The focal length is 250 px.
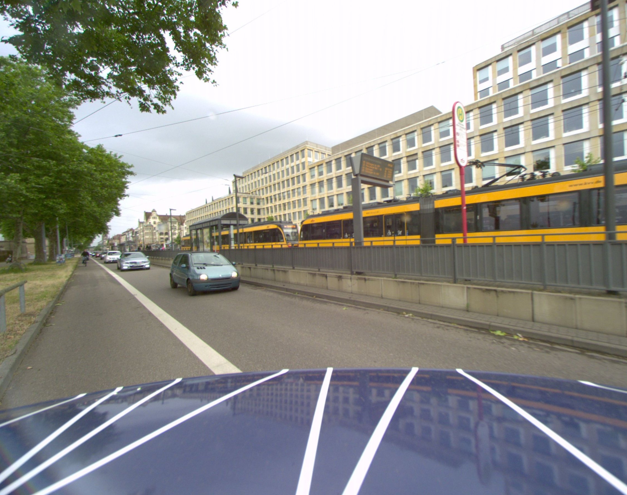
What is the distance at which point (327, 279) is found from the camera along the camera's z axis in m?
7.68

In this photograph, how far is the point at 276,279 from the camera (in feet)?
32.6

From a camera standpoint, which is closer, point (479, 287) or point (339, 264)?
point (479, 287)

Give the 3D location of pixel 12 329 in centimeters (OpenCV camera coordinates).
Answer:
(-616, 169, 569)

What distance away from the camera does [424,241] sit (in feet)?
44.1

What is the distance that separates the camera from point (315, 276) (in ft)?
27.1

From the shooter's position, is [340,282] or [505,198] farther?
[505,198]

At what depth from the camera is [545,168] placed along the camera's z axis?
31.6 m

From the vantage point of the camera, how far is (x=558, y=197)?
8993mm

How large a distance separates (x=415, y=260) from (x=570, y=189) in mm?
8363

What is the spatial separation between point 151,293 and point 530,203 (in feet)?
50.8

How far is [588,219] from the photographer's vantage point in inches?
332

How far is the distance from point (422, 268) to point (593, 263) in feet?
8.67

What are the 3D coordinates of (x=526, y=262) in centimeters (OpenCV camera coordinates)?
(361, 25, 401)

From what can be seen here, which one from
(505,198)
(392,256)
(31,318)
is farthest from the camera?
(505,198)

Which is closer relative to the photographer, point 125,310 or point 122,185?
point 125,310

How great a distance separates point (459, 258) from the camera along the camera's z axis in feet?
16.0

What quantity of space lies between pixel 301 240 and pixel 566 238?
17.1 metres

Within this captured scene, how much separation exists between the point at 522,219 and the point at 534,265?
805cm

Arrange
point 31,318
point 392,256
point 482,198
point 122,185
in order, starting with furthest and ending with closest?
point 122,185 → point 482,198 → point 31,318 → point 392,256

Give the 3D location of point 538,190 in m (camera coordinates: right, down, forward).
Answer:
(9.13, -2.30, 9.51)

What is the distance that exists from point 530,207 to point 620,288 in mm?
8282

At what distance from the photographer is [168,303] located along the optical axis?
8097mm
